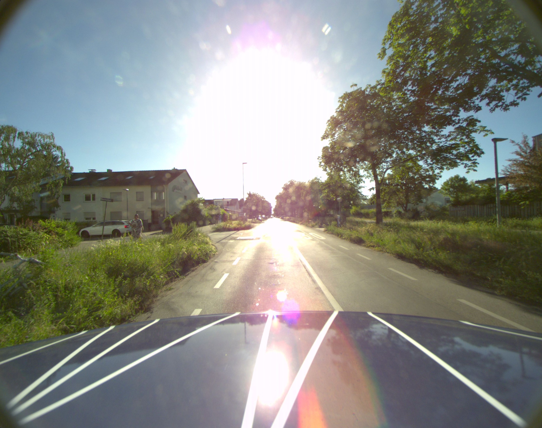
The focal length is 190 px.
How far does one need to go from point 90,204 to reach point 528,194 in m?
45.0

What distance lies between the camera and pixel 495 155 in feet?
29.0

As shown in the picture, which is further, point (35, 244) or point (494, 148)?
point (494, 148)

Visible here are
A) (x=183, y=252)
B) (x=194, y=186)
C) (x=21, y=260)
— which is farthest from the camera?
(x=194, y=186)

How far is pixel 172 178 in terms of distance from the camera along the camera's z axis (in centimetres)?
2797

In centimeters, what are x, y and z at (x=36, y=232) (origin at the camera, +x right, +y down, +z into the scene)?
(-1000, 71, 810)

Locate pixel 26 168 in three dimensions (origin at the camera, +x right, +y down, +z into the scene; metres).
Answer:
(-24.45, -4.70, 18.96)

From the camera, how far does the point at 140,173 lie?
100 ft

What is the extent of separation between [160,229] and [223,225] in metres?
10.8

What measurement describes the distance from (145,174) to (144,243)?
28739mm

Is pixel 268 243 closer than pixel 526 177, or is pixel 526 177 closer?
pixel 268 243

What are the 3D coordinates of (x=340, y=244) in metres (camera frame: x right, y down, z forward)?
(3.68, 1.54, 10.28)

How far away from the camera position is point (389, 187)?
2424 centimetres

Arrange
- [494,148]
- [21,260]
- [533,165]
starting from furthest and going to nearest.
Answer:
1. [533,165]
2. [494,148]
3. [21,260]

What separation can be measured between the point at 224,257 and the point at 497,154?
13.3m

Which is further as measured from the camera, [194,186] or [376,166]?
[194,186]

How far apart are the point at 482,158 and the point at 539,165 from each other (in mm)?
4643

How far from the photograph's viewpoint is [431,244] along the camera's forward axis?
251 inches

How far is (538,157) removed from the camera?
12.5 metres

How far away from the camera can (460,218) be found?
15.0m

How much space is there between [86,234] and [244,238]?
14493 mm

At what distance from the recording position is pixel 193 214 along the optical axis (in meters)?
23.7

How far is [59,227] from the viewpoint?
34.1ft
